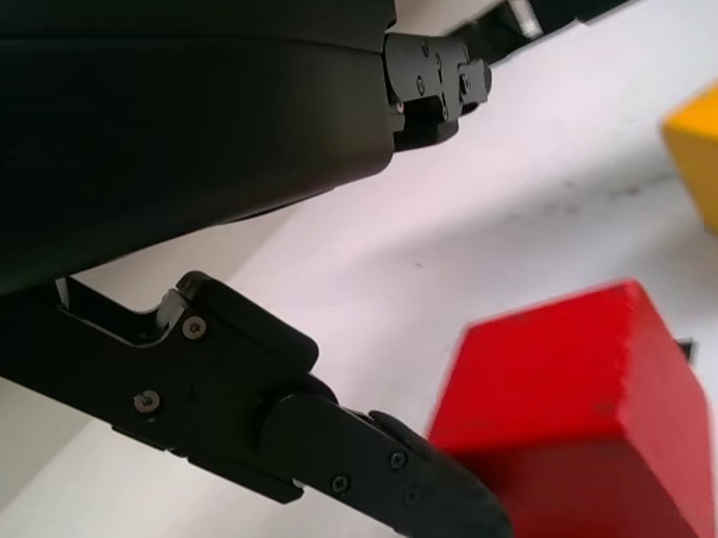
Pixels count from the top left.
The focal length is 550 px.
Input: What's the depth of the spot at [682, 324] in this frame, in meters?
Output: 0.182m
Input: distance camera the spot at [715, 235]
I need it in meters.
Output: 0.201m
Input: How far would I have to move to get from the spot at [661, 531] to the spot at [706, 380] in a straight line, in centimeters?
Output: 5.9cm
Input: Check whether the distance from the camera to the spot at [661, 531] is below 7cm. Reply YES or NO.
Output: NO
